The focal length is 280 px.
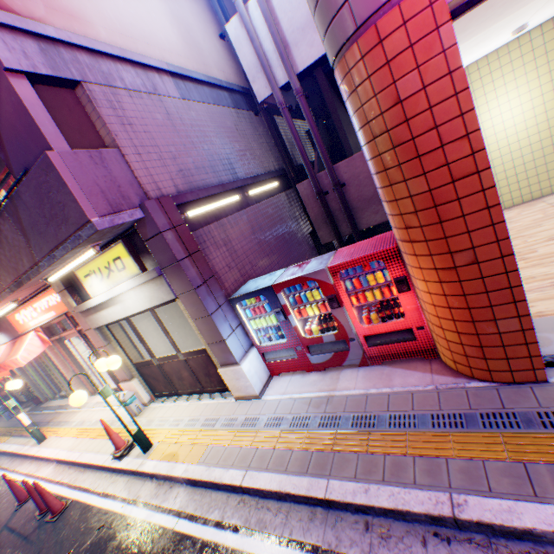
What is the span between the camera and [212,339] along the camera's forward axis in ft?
18.4

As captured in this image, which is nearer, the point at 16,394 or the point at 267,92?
the point at 267,92

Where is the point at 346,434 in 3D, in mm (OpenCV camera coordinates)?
(1015, 2289, 4035)

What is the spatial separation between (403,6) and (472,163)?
158 centimetres

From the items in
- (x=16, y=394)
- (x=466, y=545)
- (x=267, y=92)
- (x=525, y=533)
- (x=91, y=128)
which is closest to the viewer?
(x=525, y=533)

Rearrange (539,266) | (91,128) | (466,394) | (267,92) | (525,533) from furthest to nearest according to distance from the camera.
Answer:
(267,92) > (539,266) > (91,128) > (466,394) > (525,533)

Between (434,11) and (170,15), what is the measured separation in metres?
7.71

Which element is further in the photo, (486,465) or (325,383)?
(325,383)

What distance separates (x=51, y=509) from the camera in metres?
5.63

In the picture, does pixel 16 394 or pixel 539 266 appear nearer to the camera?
pixel 539 266

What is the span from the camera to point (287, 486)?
372 centimetres

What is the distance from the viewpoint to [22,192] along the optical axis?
448 cm

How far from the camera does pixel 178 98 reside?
256 inches

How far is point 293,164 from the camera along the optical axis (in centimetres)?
1058

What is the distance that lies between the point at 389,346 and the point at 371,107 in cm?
363

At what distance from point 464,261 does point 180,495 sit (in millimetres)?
5598

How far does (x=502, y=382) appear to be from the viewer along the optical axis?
3.63m

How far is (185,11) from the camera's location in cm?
787

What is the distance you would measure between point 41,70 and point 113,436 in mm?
6827

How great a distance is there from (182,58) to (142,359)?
811cm

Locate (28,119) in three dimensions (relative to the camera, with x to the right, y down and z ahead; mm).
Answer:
(-3532, -2242, 3932)

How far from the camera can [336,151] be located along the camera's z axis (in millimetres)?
12898

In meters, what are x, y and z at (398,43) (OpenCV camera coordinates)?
(1.17, -2.24, 2.66)
